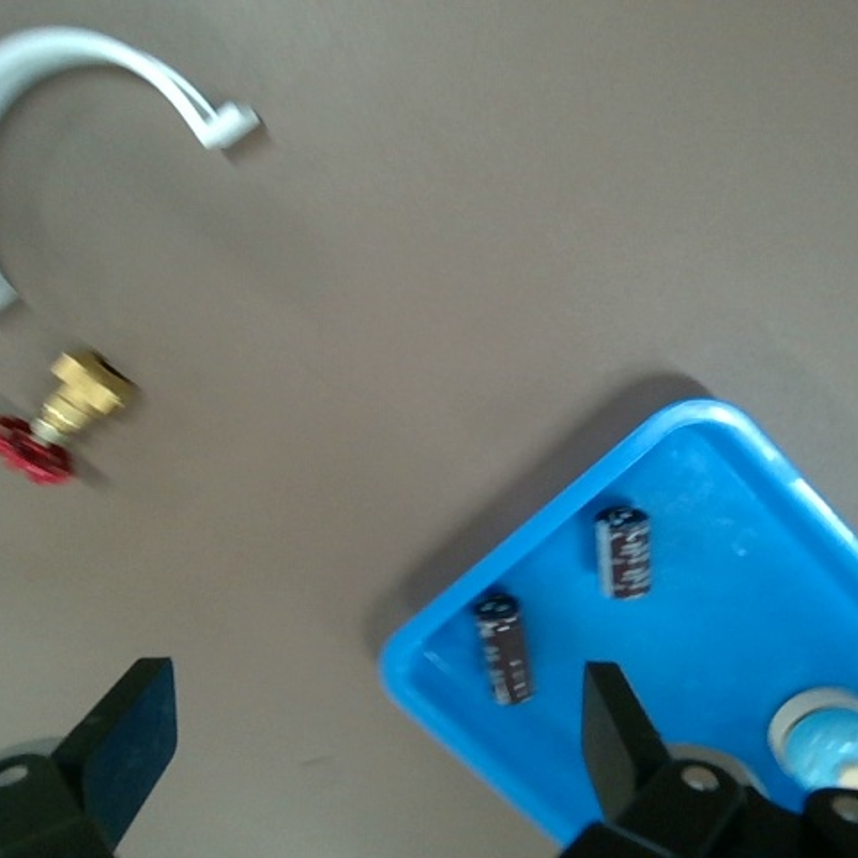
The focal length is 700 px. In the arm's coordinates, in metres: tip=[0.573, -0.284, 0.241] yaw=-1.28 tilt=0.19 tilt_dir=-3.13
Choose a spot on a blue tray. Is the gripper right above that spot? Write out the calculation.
Blue tray: pixel (771, 606)
Spot straight below the gripper: (426, 427)
Gap right in the image ~ 0.208 m
Gap up in the image ~ -0.113 m
Image right, in the arm's axes = (cos(yaw), sin(yaw)) = (cos(-1.28), sin(-1.28)) = (0.287, -0.958)
Image up, in the arm's axes = (-sin(yaw), cos(yaw)) = (0.958, 0.287)
Move = gap right * image right + gap up * image up = 0.208 * (0.287, -0.958) + (-0.113) * (0.958, 0.287) = (-0.049, -0.232) m
Goal = tip + move = (0.573, -0.284) + (-0.049, -0.232) = (0.524, -0.516) m
Distance to move = sqrt((-0.049)**2 + (-0.232)**2) = 0.237 m
Lined up (within 0.02 m)? 0.237 >= 0.02, so no
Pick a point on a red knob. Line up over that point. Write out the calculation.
Red knob: pixel (45, 463)
Spot straight below the gripper: (426, 427)
Gap right in the image ~ -0.215 m
Gap up in the image ~ -0.013 m
Image right, in the arm's axes = (cos(yaw), sin(yaw)) = (cos(-1.28), sin(-1.28)) = (0.287, -0.958)
Image up, in the arm's axes = (-sin(yaw), cos(yaw)) = (0.958, 0.287)
Move = gap right * image right + gap up * image up = -0.215 * (0.287, -0.958) + (-0.013) * (0.958, 0.287) = (-0.074, 0.202) m
Goal = tip + move = (0.573, -0.284) + (-0.074, 0.202) = (0.499, -0.082) m
Distance to move = sqrt((-0.074)**2 + 0.202**2) = 0.215 m
Already lined up (within 0.02 m)? 0.215 >= 0.02, so no
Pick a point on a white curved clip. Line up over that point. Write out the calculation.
White curved clip: pixel (25, 58)
Spot straight below the gripper: (426, 427)
Gap right in the image ~ -0.196 m
Gap up in the image ~ 0.196 m
Image right, in the arm's axes = (cos(yaw), sin(yaw)) = (cos(-1.28), sin(-1.28)) = (0.287, -0.958)
Image up, in the arm's axes = (-sin(yaw), cos(yaw)) = (0.958, 0.287)
Move = gap right * image right + gap up * image up = -0.196 * (0.287, -0.958) + 0.196 * (0.958, 0.287) = (0.132, 0.244) m
Goal = tip + move = (0.573, -0.284) + (0.132, 0.244) = (0.705, -0.040) m
Distance to move = sqrt(0.132**2 + 0.244**2) = 0.277 m
Already lined up (within 0.02 m)? 0.277 >= 0.02, so no
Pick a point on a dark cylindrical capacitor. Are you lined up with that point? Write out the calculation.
Dark cylindrical capacitor: pixel (621, 528)
Spot straight below the gripper: (426, 427)
Gap right in the image ~ 0.108 m
Gap up in the image ~ -0.049 m
Image right, in the arm's axes = (cos(yaw), sin(yaw)) = (cos(-1.28), sin(-1.28)) = (0.287, -0.958)
Image up, in the arm's axes = (-sin(yaw), cos(yaw)) = (0.958, 0.287)
Move = gap right * image right + gap up * image up = 0.108 * (0.287, -0.958) + (-0.049) * (0.958, 0.287) = (-0.016, -0.118) m
Goal = tip + move = (0.573, -0.284) + (-0.016, -0.118) = (0.557, -0.402) m
Distance to move = sqrt((-0.016)**2 + (-0.118)**2) = 0.119 m
Lined up (within 0.02 m)? 0.119 >= 0.02, so no
